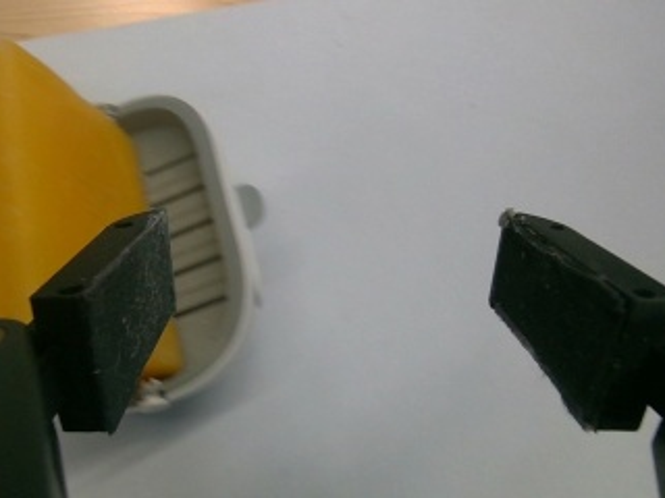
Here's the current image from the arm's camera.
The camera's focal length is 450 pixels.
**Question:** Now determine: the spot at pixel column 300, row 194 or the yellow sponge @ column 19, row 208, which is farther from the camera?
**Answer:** the spot at pixel column 300, row 194

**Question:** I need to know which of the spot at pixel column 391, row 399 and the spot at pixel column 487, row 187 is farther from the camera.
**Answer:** the spot at pixel column 487, row 187

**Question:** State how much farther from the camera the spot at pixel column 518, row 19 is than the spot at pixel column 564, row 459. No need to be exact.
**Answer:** about 0.15 m

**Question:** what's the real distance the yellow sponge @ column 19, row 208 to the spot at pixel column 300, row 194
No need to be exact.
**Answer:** about 0.15 m

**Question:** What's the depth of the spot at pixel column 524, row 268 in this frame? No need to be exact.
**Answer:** about 0.10 m

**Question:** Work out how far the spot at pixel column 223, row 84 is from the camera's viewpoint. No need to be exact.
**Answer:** about 0.27 m

